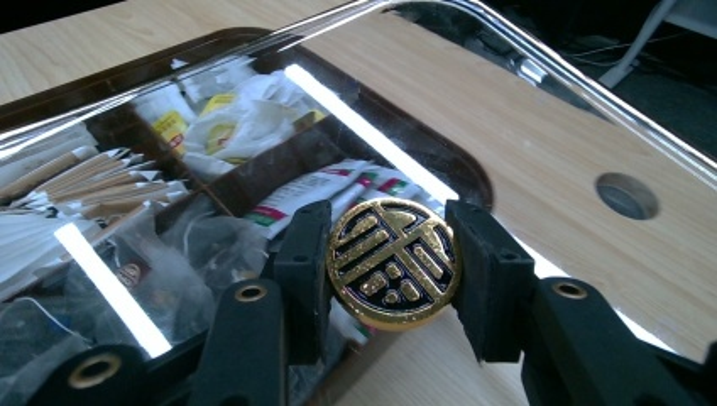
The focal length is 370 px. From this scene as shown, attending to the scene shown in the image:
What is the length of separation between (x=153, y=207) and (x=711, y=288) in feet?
1.18

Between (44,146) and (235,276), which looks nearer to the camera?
(235,276)

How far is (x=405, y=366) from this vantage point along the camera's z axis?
0.20 m

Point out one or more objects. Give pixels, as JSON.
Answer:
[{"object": "round gold knob", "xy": [393, 261]}]

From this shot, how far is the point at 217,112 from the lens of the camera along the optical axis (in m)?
0.24

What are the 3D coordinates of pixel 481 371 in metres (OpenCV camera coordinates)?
(0.069, 0.095, 0.206)

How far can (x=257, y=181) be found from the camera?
232 millimetres

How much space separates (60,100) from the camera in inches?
9.29

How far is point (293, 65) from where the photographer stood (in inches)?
11.60

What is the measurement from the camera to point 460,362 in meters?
0.21

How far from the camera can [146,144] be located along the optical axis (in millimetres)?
250

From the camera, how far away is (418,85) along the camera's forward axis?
0.37 meters

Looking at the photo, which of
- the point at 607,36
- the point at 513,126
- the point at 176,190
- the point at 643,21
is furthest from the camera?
the point at 607,36

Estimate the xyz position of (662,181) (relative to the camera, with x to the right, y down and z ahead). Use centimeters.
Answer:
(25.8, -1.8, 30.9)

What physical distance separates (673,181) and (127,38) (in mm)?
544

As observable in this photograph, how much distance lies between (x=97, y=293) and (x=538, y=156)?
12.81 inches

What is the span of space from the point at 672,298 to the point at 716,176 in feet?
0.50

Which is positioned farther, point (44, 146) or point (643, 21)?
point (643, 21)
